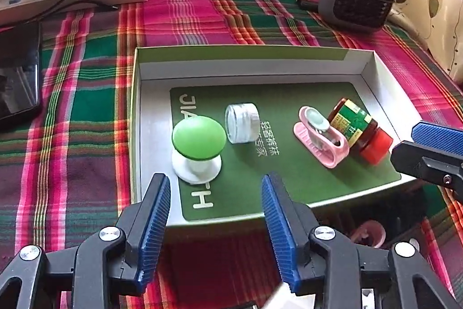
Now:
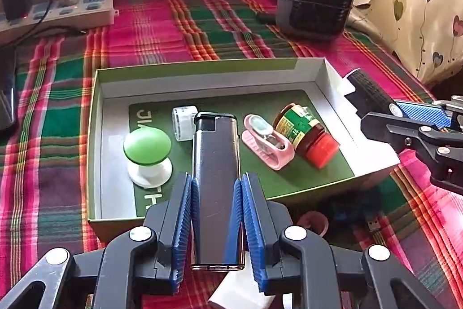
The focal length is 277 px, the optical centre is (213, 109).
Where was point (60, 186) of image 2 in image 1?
[93, 178]
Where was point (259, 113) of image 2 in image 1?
[312, 105]
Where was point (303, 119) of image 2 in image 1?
[359, 115]
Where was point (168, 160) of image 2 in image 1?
[219, 155]
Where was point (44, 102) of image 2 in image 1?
[73, 82]
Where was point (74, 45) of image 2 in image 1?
[104, 21]
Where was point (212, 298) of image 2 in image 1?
[264, 308]
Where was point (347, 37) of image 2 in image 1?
[386, 30]
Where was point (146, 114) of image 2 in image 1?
[190, 100]
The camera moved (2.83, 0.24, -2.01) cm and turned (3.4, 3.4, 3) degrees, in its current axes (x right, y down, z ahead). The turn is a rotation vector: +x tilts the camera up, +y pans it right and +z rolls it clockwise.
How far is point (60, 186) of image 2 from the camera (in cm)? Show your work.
Same point in image 1: (93, 178)
Lens distortion: too large to triangulate
Depth by eye ≈ 18.4 cm
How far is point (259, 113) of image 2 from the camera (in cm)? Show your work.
Same point in image 1: (312, 105)
Lens distortion: small
Corrected for the turn = (312, 105) rotated by (-3.4, -3.4, -3) degrees = (294, 117)
Parallax in x = 294 - 259 = 35 px
Pixels from centre = 294 - 213 = 81 px
Depth = (focal length · move right - pixels from centre · move ahead) / parallax = (277 · 2.83 - 81 · (-2.01)) / 35 = (783.91 - (-162.81)) / 35 = 946.72 / 35 = 27.0 cm
